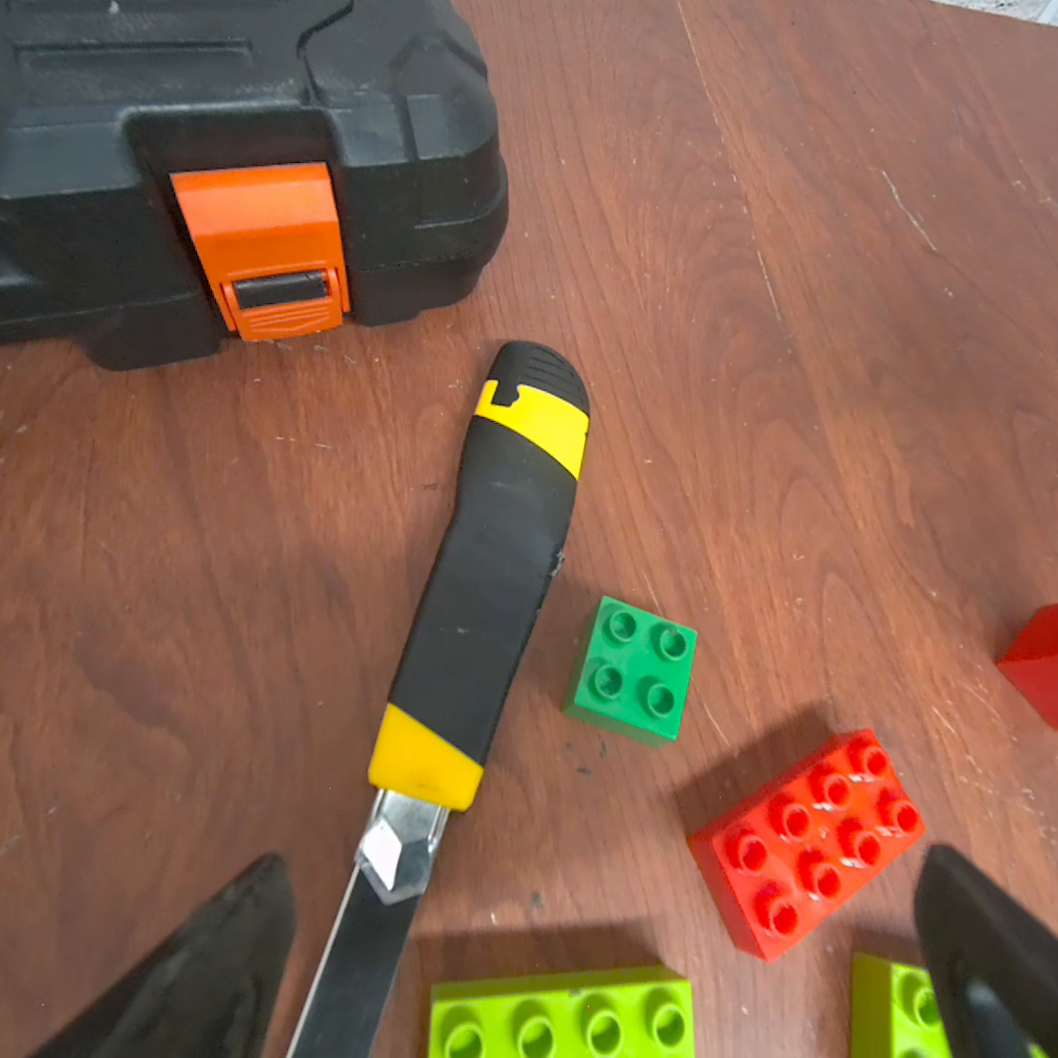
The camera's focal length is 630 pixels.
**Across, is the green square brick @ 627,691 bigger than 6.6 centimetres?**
no

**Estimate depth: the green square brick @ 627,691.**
Its depth is about 182 millimetres.

